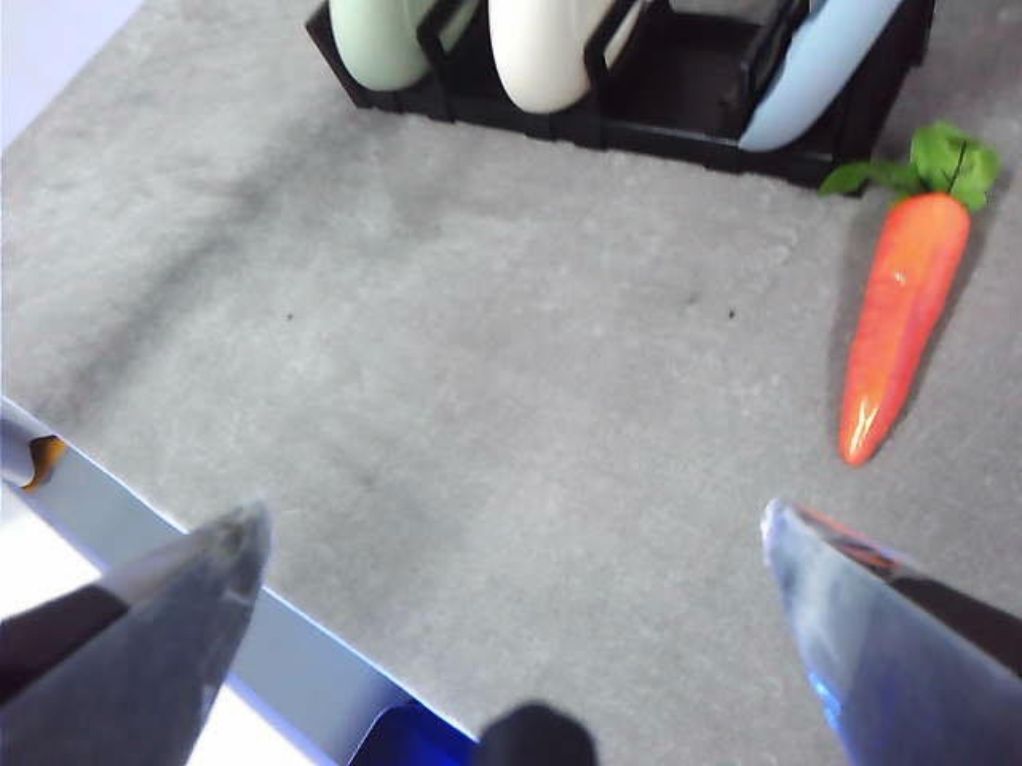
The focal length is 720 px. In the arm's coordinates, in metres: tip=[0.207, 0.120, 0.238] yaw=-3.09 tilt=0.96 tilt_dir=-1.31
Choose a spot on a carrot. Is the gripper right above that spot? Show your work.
Carrot: pixel (946, 182)
Going straight down, the gripper lands at: (658, 704)
Gap right in the image ≈ 0.170 m
Gap up in the image ≈ 0.235 m
Image right, in the arm's axes = (cos(yaw), sin(yaw)) = (cos(-3.09), sin(-3.09)) = (-0.999, -0.052)
Image up, in the arm's axes = (-sin(yaw), cos(yaw)) = (0.052, -0.999)
Move = gap right × image right + gap up × image up = 0.170 × (-0.999, -0.052) + 0.235 × (0.052, -0.999) = (-0.158, -0.244) m
New position = tip + move = (0.207, 0.120) + (-0.158, -0.244) = (0.049, -0.124) m
Distance to move = √((-0.158)² + (-0.244)²) = 0.291 m
Lined up (within 0.02 m)? 0.291 ≥ 0.02, so no
